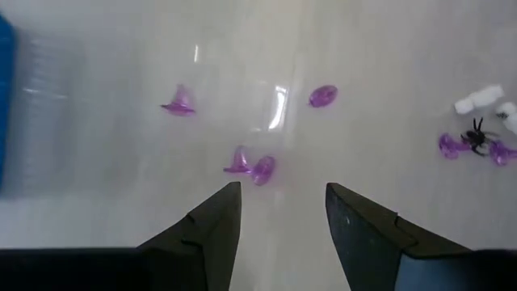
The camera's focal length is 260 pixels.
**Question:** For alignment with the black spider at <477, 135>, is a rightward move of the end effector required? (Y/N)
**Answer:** Y

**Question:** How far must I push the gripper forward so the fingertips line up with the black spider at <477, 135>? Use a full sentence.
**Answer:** Only counting the approach direction, the black spider at <477, 135> is forward of the fingertip plane by 0.122 metres.

